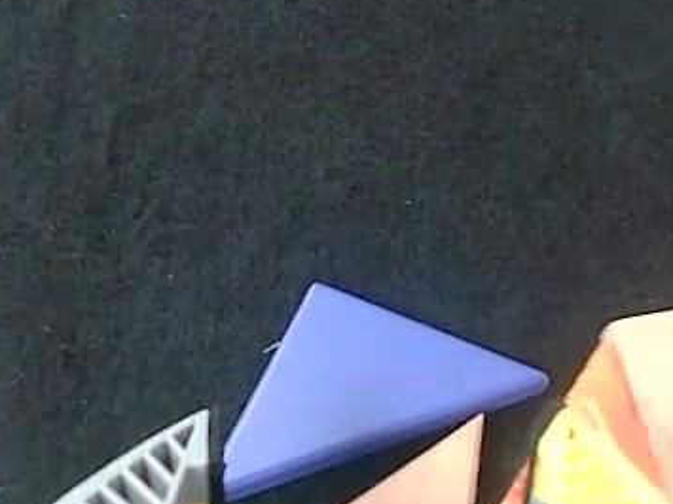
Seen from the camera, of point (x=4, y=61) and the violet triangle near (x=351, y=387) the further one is point (x=4, y=61).
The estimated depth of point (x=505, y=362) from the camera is 0.167 m.
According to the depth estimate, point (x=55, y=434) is 0.172 m from the camera.
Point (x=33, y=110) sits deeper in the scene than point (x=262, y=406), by 0.045 m.
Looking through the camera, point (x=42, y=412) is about 0.175 m away.
